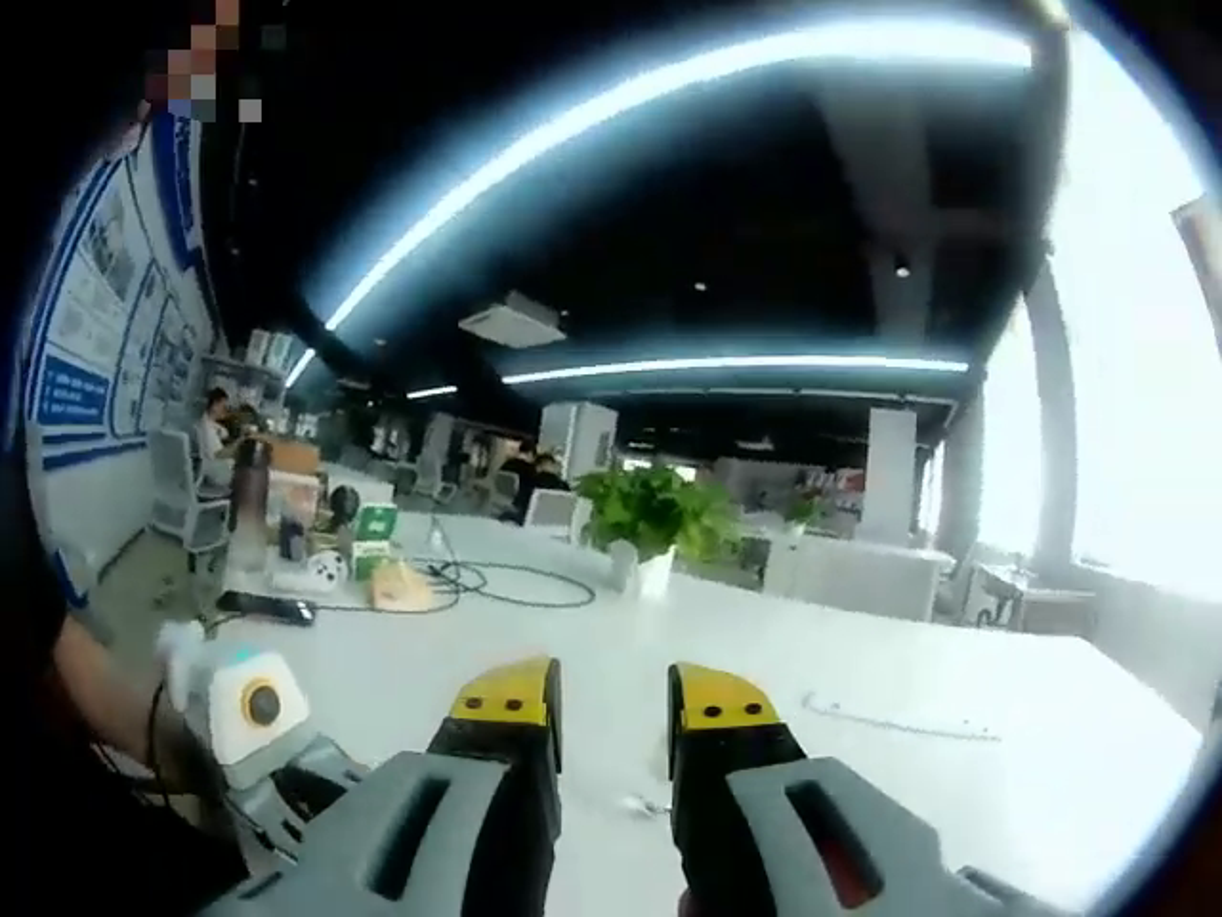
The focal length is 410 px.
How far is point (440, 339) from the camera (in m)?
4.183
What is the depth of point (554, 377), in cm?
496.4
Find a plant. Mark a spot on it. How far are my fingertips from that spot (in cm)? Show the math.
Where the fingertips would meet: pixel (662, 639), depth ≈ 12.8 cm
Plant: pixel (646, 507), depth ≈ 85.5 cm
Forward = object depth - fingertip depth = 85.5 - 12.8 = 72.7 cm
Right of the fingertips ≈ 2.7 cm
Down from the fingertips ≈ 1.5 cm
Total distance = sqrt(forward^2 + right^2 + down^2) = sqrt(72.7^2 + 2.7^2 + 1.5^2) = 72.8 cm
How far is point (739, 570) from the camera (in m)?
3.365
